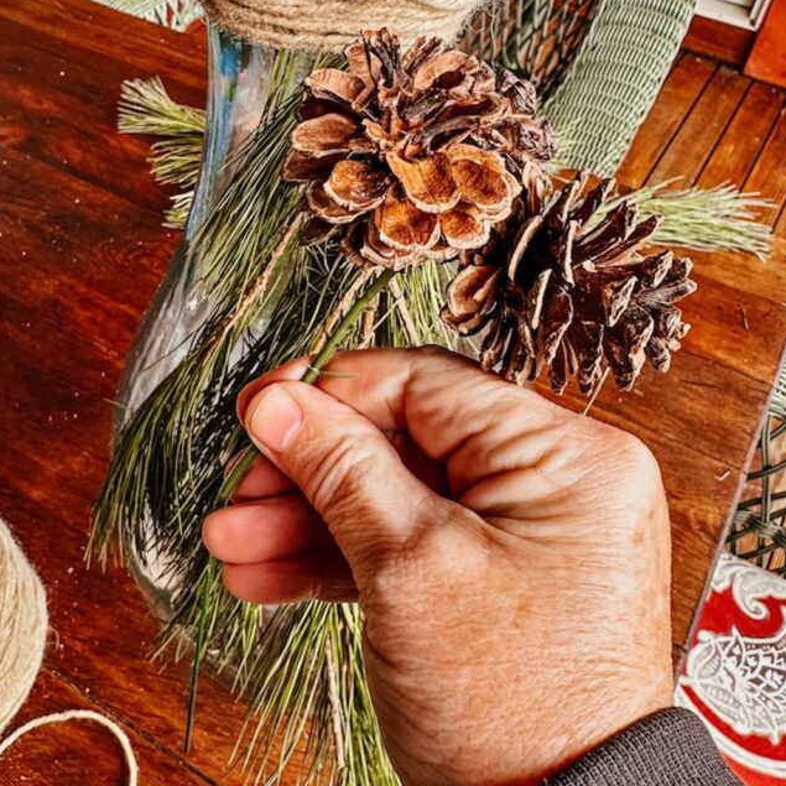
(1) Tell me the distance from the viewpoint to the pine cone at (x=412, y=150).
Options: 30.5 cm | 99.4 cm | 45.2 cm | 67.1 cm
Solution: 30.5 cm
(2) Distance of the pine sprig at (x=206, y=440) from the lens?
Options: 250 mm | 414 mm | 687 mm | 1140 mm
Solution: 414 mm
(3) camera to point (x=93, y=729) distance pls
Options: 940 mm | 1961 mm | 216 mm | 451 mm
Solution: 451 mm
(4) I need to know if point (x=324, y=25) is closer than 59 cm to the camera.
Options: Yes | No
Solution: Yes
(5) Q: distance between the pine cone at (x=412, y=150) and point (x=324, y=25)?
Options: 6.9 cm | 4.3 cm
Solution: 6.9 cm
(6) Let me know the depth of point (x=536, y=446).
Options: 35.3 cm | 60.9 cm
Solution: 35.3 cm
